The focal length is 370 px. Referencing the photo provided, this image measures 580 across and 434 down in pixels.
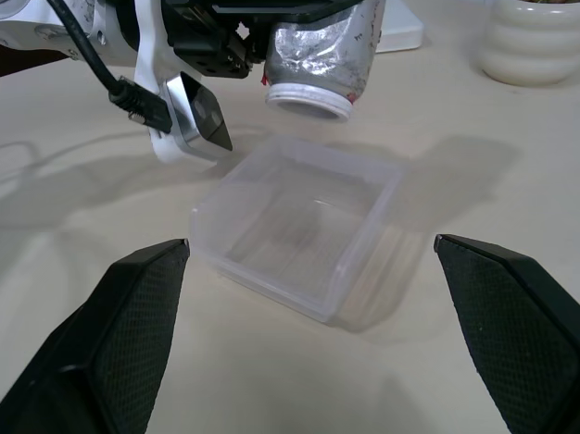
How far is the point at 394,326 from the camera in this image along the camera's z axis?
0.211 meters

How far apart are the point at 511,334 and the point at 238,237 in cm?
21.5

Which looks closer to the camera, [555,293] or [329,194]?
[555,293]

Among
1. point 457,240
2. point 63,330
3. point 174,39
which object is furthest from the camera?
point 174,39

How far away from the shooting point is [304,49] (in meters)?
0.156

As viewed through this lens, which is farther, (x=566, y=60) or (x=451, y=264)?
(x=566, y=60)

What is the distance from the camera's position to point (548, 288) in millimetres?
68

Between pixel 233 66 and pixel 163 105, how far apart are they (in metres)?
0.046

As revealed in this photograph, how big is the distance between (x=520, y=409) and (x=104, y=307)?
0.256 feet

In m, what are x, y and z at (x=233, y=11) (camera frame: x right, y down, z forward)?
(-0.025, -0.093, 0.163)

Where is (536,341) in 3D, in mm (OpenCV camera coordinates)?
(44, 22, 65)

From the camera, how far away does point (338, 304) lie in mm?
224

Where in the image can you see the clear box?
(300, 228)

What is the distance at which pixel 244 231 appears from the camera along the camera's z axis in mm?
274

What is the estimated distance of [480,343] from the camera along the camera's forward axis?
8.1 cm

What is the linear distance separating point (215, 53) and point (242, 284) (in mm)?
140

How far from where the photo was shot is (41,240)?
29.1cm

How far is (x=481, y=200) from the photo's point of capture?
284 millimetres
